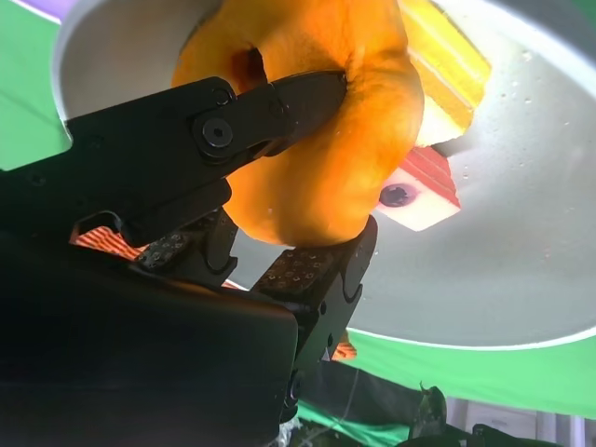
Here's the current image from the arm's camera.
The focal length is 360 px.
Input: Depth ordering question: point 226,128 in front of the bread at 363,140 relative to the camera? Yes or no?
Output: yes
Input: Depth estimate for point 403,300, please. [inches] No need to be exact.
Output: approximately 8 in
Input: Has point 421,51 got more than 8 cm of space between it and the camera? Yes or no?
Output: yes
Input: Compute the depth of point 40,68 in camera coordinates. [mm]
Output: approximately 255 mm
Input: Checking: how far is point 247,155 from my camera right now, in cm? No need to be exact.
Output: approximately 8 cm
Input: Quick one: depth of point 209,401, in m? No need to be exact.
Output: approximately 0.06 m
